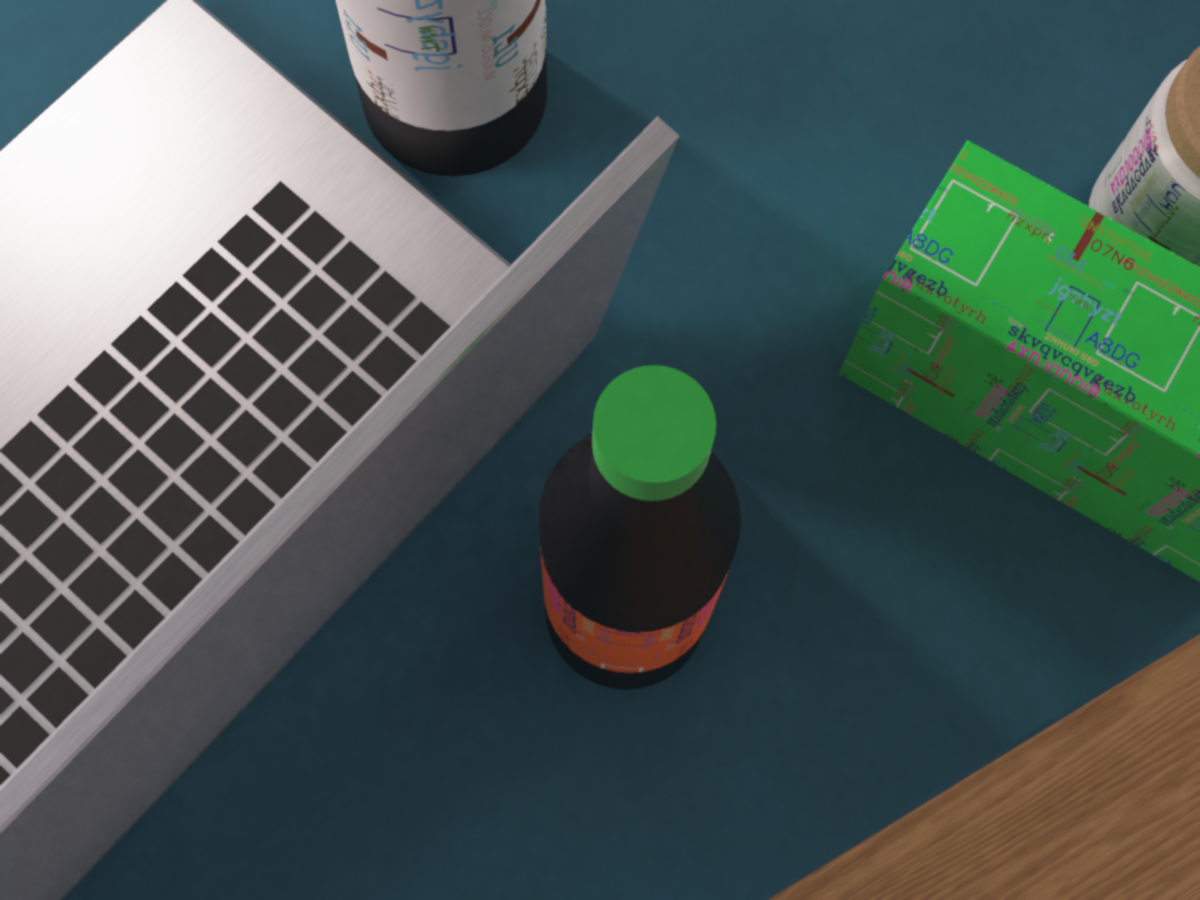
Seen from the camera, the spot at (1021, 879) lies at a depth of 148 centimetres.
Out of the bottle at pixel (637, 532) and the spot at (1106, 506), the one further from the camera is the spot at (1106, 506).
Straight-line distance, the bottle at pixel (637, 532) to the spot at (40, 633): 27 centimetres.
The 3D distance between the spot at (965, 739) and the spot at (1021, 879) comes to 93 centimetres.
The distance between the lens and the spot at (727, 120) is 69 centimetres.
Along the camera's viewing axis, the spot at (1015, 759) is 151 centimetres out.
